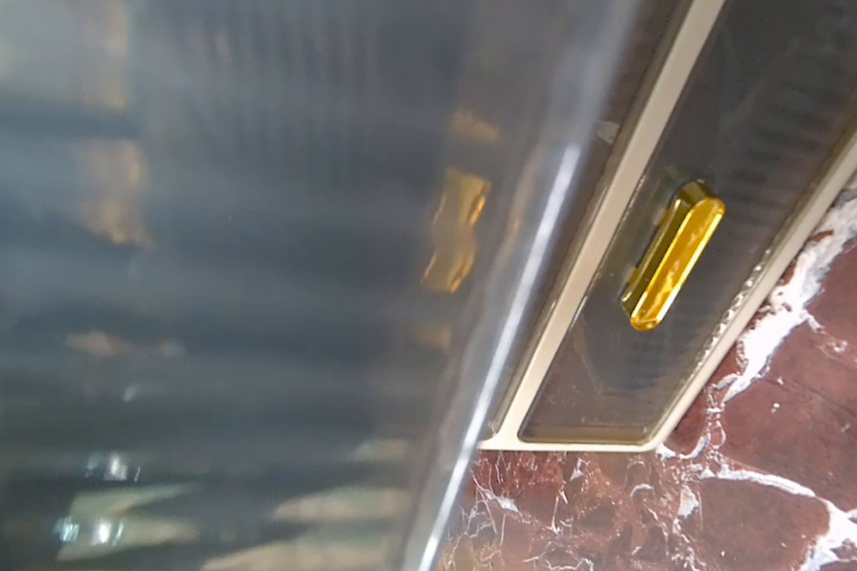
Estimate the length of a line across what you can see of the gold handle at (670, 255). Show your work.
True size ≈ 4.7 cm
Endpoints: (631, 325), (708, 190)
Size in pixels = √((708 - 631)² + (325 - 190)²) = 155 px
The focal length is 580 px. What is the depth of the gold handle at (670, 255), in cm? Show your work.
Depth = focal length × true size / size in pixels = 580 × 4.7 / 155 = 17.6 cm
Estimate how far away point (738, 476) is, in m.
0.23
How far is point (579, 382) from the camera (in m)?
0.21
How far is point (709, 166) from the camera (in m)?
0.17
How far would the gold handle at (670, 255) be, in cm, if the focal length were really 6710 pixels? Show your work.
Depth = focal length × true size / size in pixels = 6710 × 4.7 / 155 = 203.5 cm
